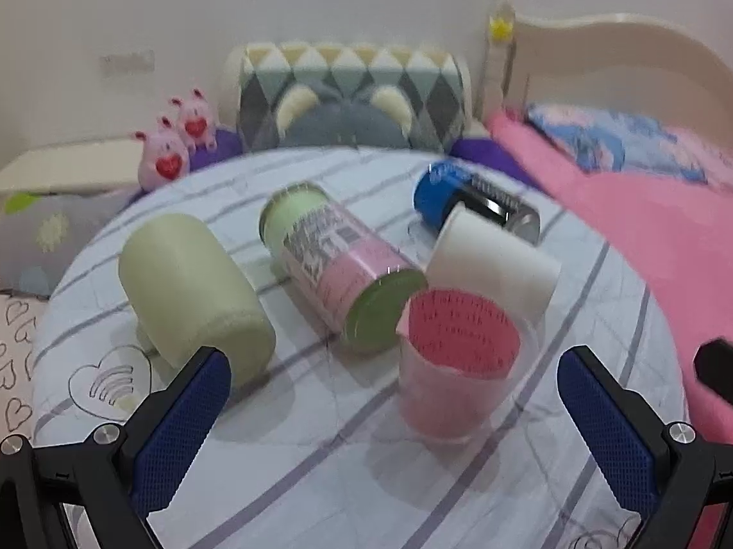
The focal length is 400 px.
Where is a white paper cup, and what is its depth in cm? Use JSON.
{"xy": [494, 266], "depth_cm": 25.8}
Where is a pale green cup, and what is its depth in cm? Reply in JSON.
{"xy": [189, 295], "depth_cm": 19.0}
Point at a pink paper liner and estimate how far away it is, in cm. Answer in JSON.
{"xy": [455, 378], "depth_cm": 16.6}
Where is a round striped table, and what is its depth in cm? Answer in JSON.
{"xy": [337, 507], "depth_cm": 15.8}
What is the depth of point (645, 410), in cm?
7.2
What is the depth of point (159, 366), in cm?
21.2
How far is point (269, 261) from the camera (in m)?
0.322
